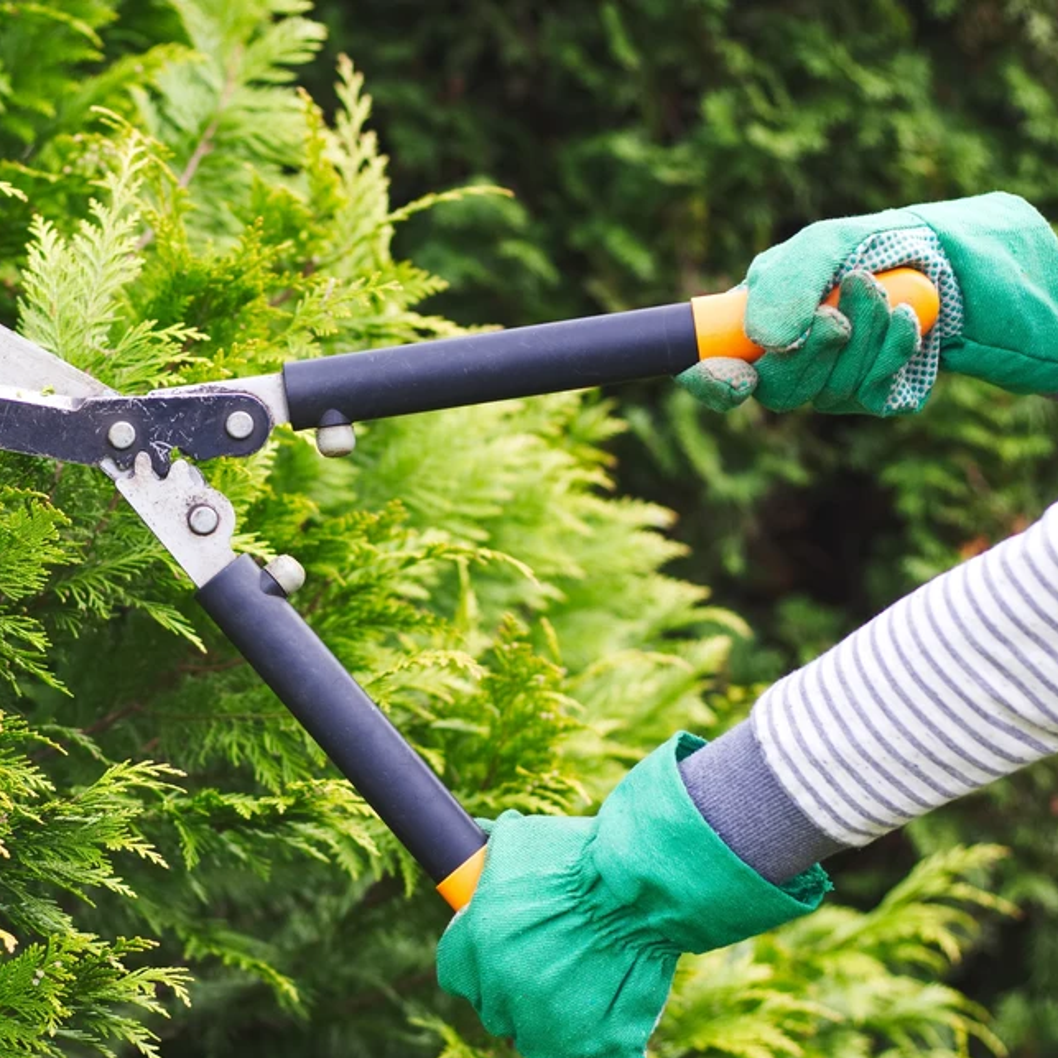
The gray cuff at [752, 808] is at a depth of 92.4cm.
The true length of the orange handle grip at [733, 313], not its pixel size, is 10.7cm.
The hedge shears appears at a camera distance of 99.6cm.
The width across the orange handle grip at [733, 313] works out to 3.1cm.
